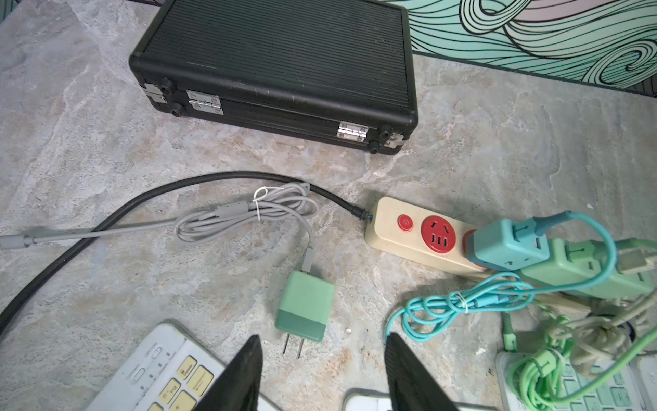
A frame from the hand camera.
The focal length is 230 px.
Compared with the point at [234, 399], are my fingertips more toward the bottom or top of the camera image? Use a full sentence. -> The fingertips are nearer the top of the camera image than the point at [234, 399].
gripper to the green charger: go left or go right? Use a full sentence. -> From the hand's current position, the green charger is to the left.
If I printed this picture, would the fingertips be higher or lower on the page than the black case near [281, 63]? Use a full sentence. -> In the picture, the fingertips appear lower than the black case near [281, 63].
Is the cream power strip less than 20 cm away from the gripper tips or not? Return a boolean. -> True
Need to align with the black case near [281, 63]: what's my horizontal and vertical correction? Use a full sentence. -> The end effector points straight at the black case after shifting 4.6 cm left and 10.8 cm up.
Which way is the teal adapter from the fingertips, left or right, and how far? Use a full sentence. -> Seen from the wrist camera, the teal adapter is offset from the fingertips by 14.8 cm right.
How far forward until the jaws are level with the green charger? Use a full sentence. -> The along-axis distance from the fingertips to the green charger works out to 7.3 cm.
